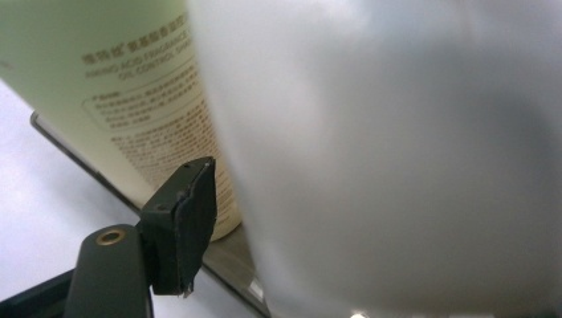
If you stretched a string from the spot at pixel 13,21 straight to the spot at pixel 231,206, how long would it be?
14.4 cm
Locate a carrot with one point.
I can't see the carrot here.
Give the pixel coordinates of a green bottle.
100,80
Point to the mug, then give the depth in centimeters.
No mug in view, so I can't say.
